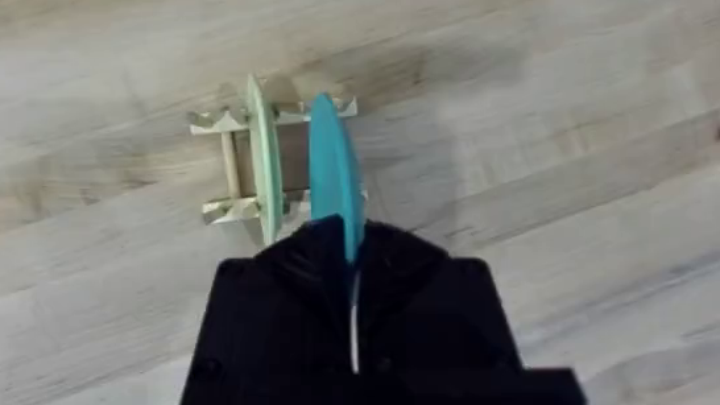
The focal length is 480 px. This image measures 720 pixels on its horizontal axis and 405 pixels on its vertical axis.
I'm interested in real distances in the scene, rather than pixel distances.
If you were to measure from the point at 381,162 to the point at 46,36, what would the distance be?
0.884 feet

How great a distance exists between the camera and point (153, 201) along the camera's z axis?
37.0 centimetres

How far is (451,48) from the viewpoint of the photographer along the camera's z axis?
39.1 cm

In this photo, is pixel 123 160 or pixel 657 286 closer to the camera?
pixel 123 160

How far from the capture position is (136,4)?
35.7 cm

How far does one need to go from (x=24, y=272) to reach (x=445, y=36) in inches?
14.80

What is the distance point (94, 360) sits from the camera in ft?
1.230

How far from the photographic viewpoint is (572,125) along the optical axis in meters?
0.410

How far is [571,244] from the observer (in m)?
0.418

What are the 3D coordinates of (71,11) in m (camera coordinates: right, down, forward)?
(-0.215, -0.143, 0.351)

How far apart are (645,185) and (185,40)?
400 mm

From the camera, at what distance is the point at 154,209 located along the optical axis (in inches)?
14.60

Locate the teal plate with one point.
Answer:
(332, 173)

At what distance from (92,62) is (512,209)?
0.351 meters

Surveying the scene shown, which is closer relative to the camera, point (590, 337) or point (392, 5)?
point (392, 5)

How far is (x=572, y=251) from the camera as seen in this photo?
0.419 m

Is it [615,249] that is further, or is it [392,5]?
[615,249]

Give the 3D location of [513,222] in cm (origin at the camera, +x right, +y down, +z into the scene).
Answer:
(12.9, 1.7, 41.0)
